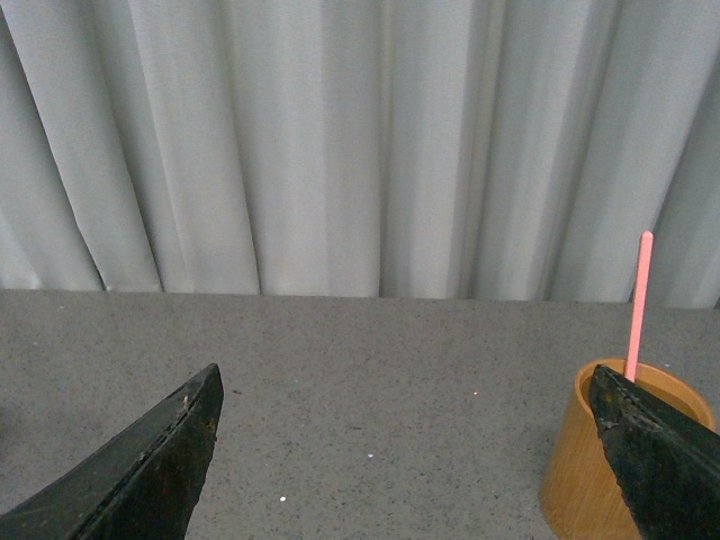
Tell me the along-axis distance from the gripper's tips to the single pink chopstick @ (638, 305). Around 0.19 m.
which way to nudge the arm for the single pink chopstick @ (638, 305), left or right Right.
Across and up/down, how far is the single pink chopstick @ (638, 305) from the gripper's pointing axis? 0.19 m to the right, then 0.11 m down.
